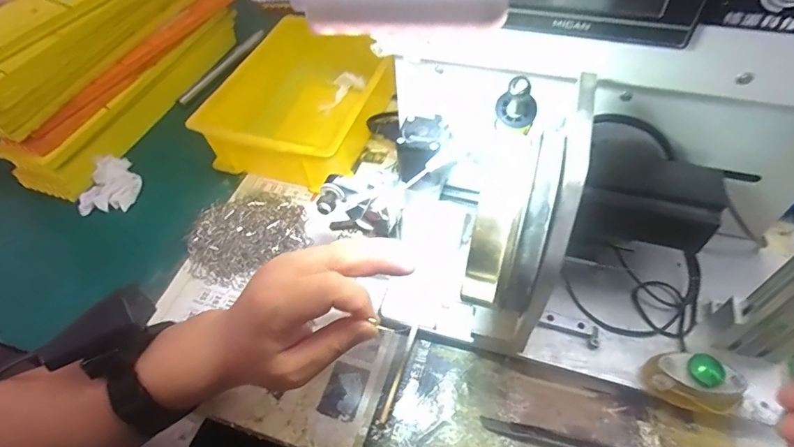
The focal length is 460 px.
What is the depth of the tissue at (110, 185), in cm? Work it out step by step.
Edges: (80, 195), (139, 194)
Real size ≈ 7.0 cm
Apparent size = √((139 − 80)² + (195 − 194)²) = 59 px
Depth = focal length × real size / apparent size = 460 × 7.0 / 59 = 54.6 cm
